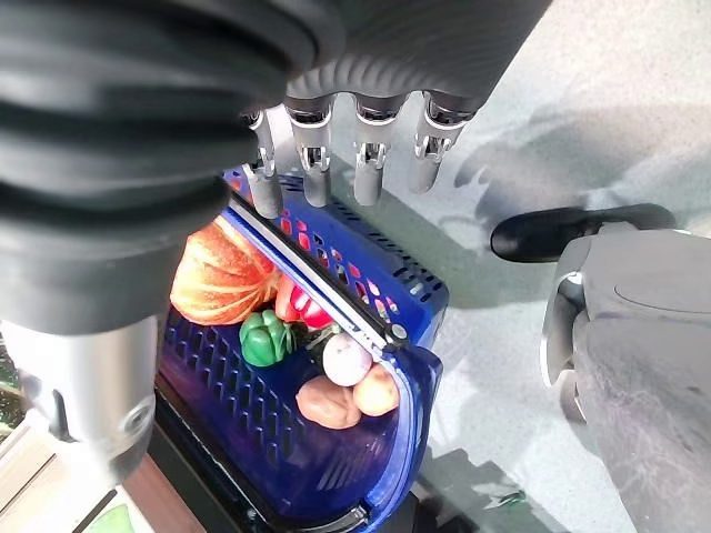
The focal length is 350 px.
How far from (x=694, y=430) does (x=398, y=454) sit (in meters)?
0.208

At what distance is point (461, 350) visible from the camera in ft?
2.067

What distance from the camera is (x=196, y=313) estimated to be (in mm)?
474

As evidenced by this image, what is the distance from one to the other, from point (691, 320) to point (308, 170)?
0.191 m

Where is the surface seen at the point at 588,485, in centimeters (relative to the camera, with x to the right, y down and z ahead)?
(42.0, 33.9, 60.4)

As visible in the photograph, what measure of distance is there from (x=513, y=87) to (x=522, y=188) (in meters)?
0.142

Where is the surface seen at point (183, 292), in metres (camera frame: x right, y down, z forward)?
(-0.197, 0.009, 0.449)

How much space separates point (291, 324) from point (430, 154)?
398 millimetres

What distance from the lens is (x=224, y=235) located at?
16.99 inches

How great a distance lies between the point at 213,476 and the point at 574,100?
0.665 meters

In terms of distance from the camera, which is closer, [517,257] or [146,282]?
[146,282]

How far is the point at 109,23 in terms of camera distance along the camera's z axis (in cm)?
3.6

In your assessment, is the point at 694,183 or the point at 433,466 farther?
the point at 433,466

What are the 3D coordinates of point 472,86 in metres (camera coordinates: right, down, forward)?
(0.036, -0.054, 0.096)

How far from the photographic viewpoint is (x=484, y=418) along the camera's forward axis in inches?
25.57

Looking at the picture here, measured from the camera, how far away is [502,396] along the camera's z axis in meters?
0.626

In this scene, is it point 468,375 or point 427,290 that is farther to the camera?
point 468,375

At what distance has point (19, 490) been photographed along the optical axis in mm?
424

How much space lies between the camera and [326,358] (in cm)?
48.1

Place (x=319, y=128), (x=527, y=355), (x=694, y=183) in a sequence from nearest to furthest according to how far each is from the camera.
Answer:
1. (x=319, y=128)
2. (x=694, y=183)
3. (x=527, y=355)

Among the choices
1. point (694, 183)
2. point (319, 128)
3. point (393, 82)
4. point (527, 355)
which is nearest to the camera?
point (393, 82)

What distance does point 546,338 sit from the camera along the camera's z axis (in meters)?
0.222

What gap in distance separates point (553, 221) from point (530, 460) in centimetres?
42.5
